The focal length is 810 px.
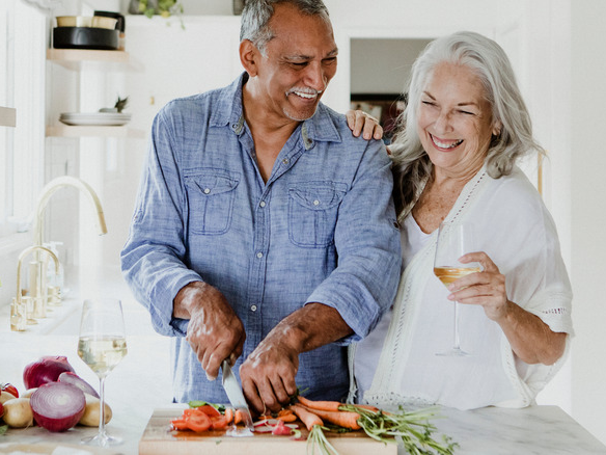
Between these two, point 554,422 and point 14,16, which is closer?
point 554,422

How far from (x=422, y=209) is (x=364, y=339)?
33 cm

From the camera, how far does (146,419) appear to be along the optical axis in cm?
157

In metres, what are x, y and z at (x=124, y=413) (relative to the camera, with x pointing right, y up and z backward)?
(-0.35, -0.37, -1.62)

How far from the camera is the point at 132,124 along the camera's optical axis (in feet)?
19.8

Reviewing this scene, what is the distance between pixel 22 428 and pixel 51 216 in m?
2.32

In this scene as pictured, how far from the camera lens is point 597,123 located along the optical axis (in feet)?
12.2

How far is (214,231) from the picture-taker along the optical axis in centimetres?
182

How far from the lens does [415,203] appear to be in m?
1.89

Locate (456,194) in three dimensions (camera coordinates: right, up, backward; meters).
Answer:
(0.35, 0.08, -1.87)

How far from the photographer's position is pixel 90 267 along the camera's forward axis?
168 inches

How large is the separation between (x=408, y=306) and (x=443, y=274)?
0.26 m

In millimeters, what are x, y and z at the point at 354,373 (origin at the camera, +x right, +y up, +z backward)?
(118, -334, -1861)

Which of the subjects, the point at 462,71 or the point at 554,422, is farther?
the point at 462,71

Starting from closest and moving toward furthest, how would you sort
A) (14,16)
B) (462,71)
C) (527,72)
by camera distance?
(462,71) < (14,16) < (527,72)

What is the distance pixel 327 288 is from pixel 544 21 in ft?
10.1

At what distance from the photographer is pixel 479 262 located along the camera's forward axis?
1528 mm

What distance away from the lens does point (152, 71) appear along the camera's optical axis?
6.02m

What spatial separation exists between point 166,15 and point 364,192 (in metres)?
3.90

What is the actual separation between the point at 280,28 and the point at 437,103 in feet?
1.27

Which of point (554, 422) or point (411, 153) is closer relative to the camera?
point (554, 422)

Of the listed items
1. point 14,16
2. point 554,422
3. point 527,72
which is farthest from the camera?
point 527,72

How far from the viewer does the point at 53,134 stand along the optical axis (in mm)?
3454
